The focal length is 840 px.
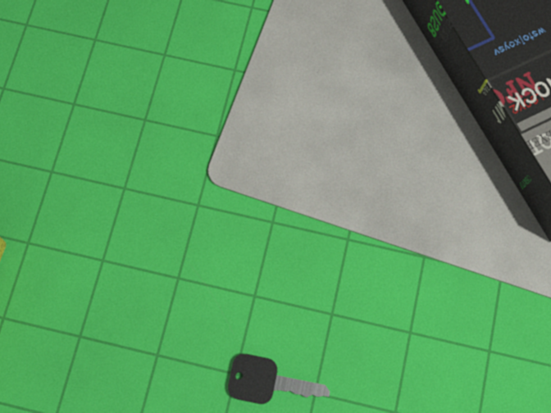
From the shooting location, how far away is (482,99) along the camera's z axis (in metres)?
0.481

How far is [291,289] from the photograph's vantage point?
474 millimetres

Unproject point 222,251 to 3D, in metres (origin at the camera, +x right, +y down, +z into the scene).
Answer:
(-0.030, 0.026, 0.479)

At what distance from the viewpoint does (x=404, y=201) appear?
0.487 m

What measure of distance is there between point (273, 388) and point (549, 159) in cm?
19.3

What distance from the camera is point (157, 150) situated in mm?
497

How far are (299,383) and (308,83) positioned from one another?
0.178 meters

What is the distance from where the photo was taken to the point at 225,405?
17.89 inches

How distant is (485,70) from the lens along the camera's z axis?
1.535ft

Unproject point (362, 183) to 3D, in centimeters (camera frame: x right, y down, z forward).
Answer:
(5.1, -1.3, 49.0)

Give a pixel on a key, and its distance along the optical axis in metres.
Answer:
[266,381], 0.455 metres

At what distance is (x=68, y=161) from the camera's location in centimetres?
49.4

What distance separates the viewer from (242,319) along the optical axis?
0.468 metres
